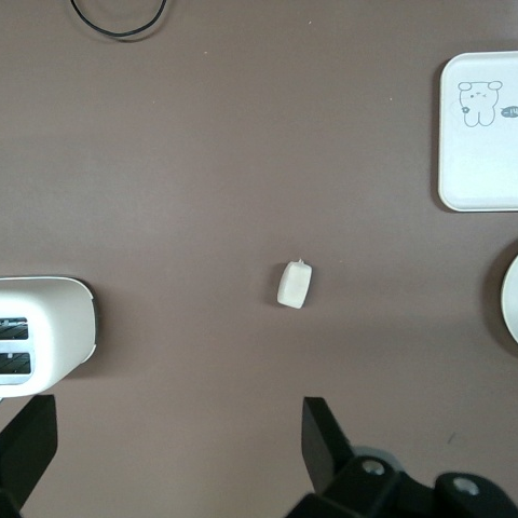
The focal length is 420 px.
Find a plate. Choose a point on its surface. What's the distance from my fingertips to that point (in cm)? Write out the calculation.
Where the fingertips would meet: at (178, 421), depth ≈ 16.4 cm
Plate: at (493, 99), depth ≈ 58.8 cm
Forward = object depth − fingertip depth = 58.8 − 16.4 = 42.4 cm
Right of the fingertips ≈ 42.0 cm
Down from the fingertips ≈ -29.5 cm
Total distance = √(forward² + right² + down²) = √(42.4² + 42.0² + (-29.5)²) = 66.6 cm
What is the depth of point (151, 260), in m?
0.635
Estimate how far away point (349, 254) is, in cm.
61.9
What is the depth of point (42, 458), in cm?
14.0
